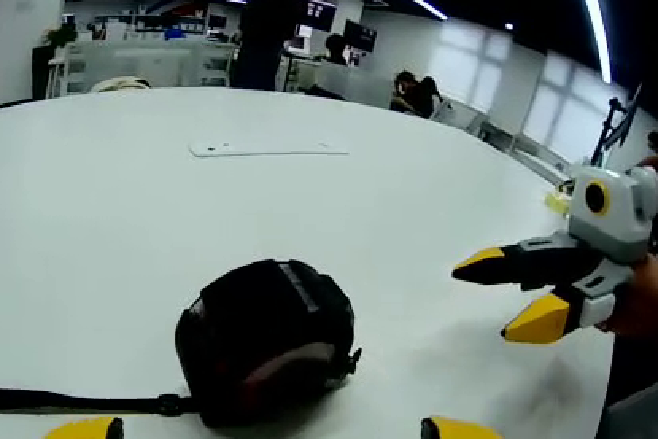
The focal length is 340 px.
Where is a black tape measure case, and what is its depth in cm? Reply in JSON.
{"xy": [264, 339], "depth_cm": 13.0}
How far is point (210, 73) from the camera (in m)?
2.748
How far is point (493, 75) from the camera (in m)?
4.322
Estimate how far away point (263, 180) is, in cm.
42.4
